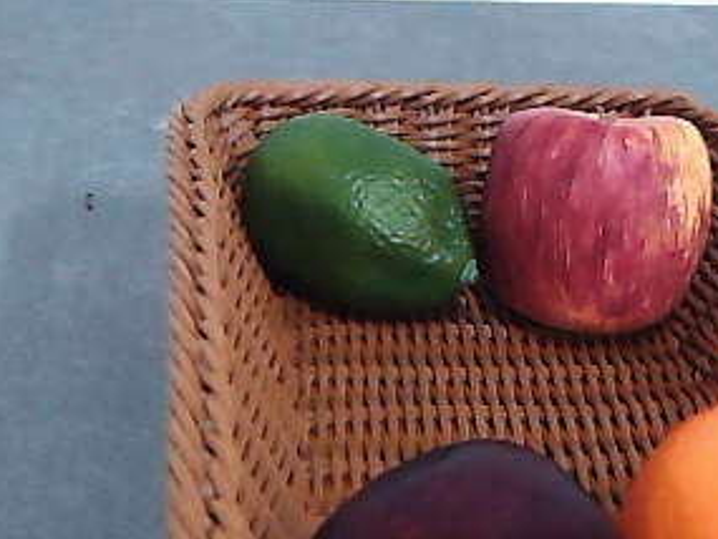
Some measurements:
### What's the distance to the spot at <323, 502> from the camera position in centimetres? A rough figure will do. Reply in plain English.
Roughly 30 cm.

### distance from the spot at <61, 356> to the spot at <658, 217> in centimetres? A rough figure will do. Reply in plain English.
19 cm or so.

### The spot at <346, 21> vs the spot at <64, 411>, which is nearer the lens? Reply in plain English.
The spot at <64, 411> is nearer.

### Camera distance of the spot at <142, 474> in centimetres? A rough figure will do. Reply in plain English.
32 cm, roughly.

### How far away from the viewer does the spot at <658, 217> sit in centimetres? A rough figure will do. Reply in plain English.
34 cm, roughly.

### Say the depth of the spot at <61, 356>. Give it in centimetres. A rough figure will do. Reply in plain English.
The depth is 37 cm.

